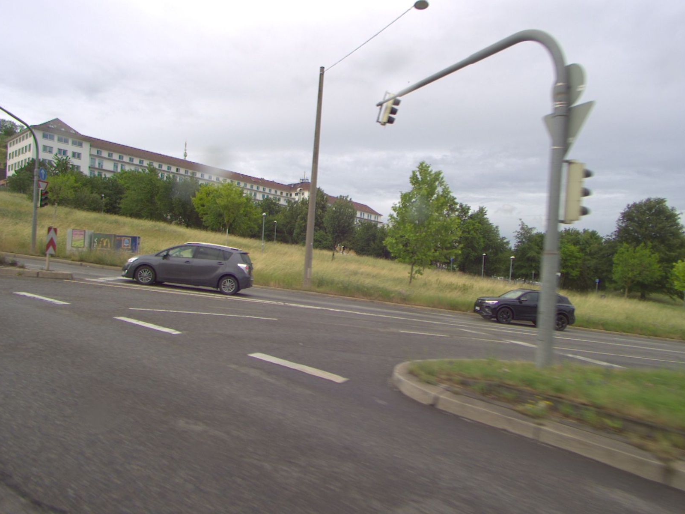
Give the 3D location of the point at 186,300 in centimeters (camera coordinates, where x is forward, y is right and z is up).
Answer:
(1148, -427, -113)

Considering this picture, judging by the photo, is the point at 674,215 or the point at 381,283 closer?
the point at 381,283

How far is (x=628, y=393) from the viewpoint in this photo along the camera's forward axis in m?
4.76

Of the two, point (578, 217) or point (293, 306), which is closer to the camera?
point (578, 217)

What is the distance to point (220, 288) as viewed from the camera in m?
14.6

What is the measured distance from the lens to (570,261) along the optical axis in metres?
67.9

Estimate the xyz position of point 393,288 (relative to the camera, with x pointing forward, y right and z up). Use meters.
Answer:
(24.32, 2.95, -1.73)

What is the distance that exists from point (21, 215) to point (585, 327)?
146ft

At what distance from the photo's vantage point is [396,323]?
12.3m

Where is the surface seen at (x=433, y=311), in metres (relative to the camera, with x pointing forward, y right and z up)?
(20.90, 4.53, -2.60)

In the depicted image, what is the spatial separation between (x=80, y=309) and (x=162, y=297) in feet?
10.9

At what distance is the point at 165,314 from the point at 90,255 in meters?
14.1

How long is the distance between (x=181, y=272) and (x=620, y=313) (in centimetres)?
2844

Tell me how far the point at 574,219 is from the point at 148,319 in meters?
7.25

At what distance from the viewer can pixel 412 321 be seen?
13869 millimetres

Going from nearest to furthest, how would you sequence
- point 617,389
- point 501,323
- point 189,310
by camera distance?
1. point 617,389
2. point 189,310
3. point 501,323

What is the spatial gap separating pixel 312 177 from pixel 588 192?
1638 cm

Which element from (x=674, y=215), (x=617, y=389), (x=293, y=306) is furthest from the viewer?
(x=674, y=215)

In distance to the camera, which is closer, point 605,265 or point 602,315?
point 602,315

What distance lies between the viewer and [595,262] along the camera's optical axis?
6444cm

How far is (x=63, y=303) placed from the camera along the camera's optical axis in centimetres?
822

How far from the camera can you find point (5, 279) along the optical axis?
35.8ft

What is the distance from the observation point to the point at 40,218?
126 ft
